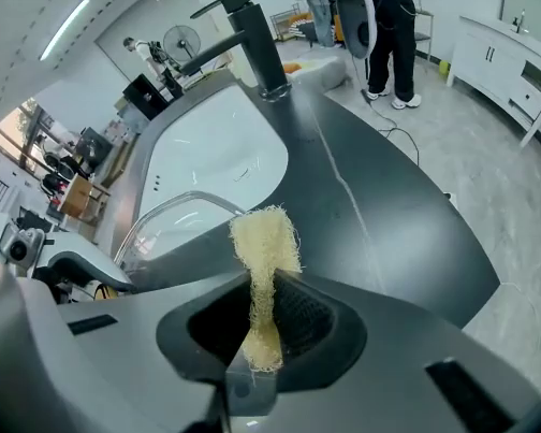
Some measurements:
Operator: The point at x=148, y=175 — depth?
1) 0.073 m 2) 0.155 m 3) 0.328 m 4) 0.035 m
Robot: 3
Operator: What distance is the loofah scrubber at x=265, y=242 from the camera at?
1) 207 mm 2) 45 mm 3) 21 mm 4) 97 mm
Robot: 4
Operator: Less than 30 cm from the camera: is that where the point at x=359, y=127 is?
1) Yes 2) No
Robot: 1
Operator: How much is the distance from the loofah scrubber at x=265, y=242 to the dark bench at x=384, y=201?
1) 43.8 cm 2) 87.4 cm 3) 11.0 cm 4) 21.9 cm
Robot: 3
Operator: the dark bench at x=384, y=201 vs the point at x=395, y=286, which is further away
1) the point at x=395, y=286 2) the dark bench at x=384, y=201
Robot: 2
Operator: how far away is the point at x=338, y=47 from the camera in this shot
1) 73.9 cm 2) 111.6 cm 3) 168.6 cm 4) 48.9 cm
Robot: 3
